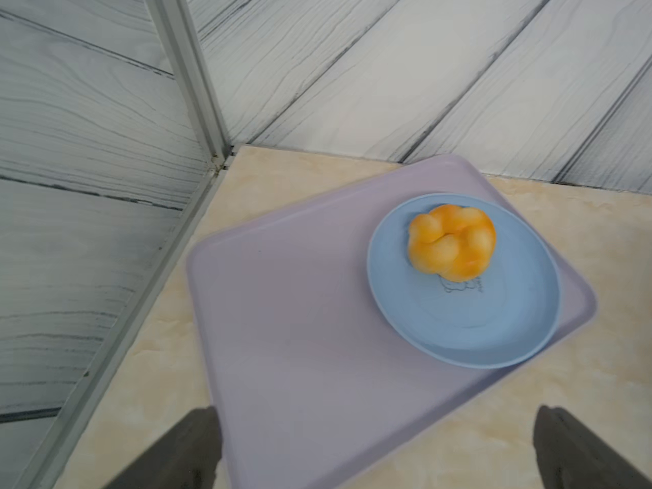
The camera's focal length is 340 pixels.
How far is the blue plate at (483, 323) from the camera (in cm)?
33.1
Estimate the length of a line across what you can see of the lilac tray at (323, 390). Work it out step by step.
Physical size ≈ 26.3 cm
Edge pixels: (320, 195), (404, 443)
Size in the image = sqrt((404 - 320)^2 + (443 - 195)^2) = 262 px
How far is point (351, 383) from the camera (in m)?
0.295
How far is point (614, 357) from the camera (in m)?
0.319
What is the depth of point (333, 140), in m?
0.457
